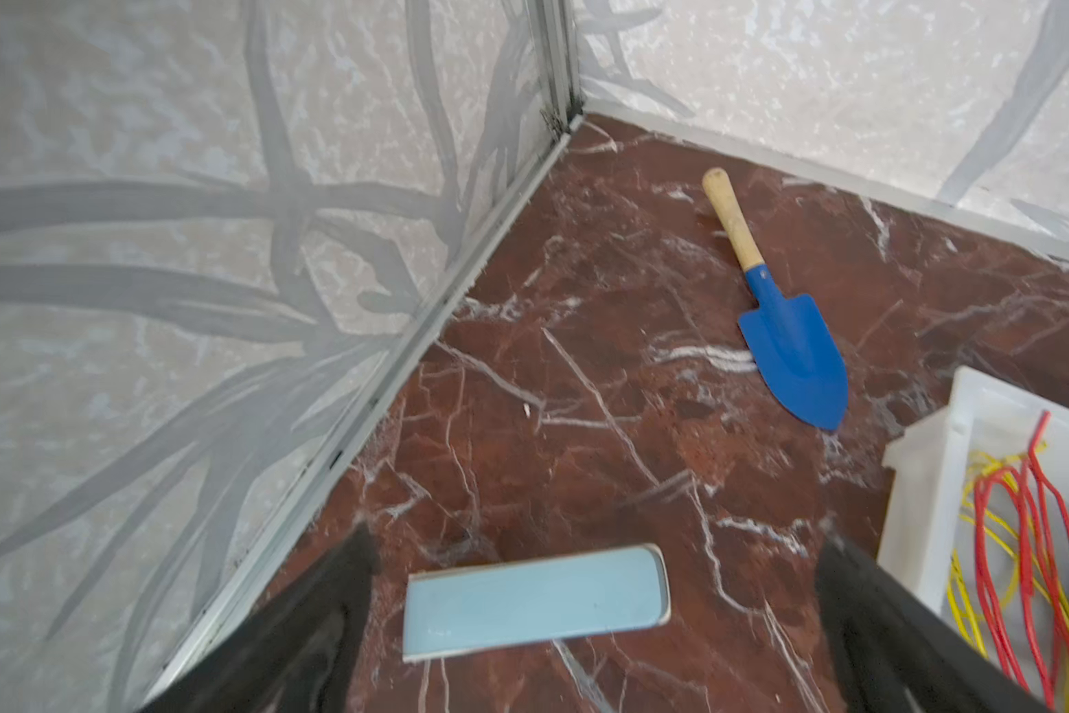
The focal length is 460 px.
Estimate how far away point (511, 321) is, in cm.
37.9
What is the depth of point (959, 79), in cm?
35.0
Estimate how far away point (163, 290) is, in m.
0.25
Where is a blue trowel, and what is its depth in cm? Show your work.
Pixel: (802, 367)
Opposite edges: (707, 172), (832, 428)
Span in the image = sqrt((832 - 707)**2 + (428 - 172)**2) = 285 px
Physical span ~ 21.0 cm
Depth = focal length * physical span / span in the image = 460 * 21.0 / 285 = 33.9 cm
